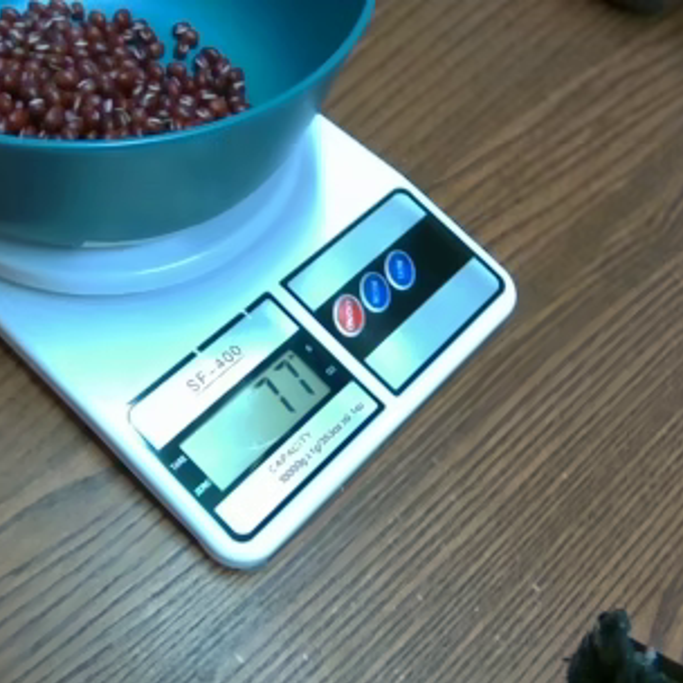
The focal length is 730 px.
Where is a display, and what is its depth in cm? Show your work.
Location: (284, 392)
Opposite edges: (199, 467), (308, 369)
Span in the image = sqrt((308 - 199)^2 + (467 - 369)^2) = 147 px
Real span ≈ 4.9 cm
Depth = focal length * real span / span in the image = 730 * 4.9 / 147 = 24.3 cm
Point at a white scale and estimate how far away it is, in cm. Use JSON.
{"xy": [243, 340], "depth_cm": 23.9}
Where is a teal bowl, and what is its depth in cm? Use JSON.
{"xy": [59, 192], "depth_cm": 18.2}
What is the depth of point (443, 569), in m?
0.233
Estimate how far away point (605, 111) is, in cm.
33.7
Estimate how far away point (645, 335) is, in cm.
28.1
